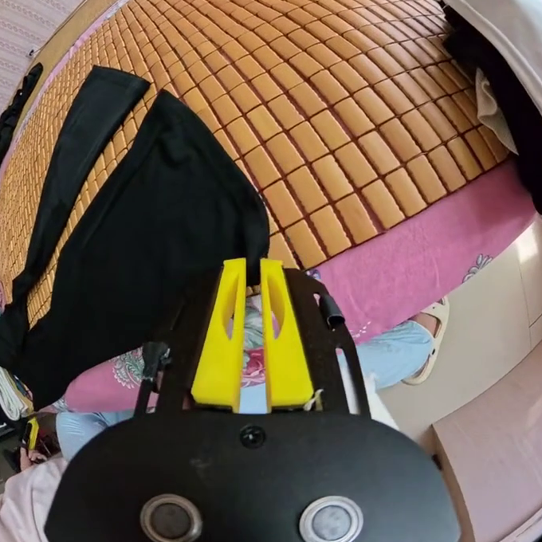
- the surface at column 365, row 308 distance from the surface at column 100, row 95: 17 inches.
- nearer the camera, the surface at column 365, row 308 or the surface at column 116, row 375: The surface at column 365, row 308.
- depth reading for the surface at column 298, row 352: 3 inches.
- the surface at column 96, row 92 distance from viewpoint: 8 inches.
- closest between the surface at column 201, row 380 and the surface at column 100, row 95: The surface at column 201, row 380.
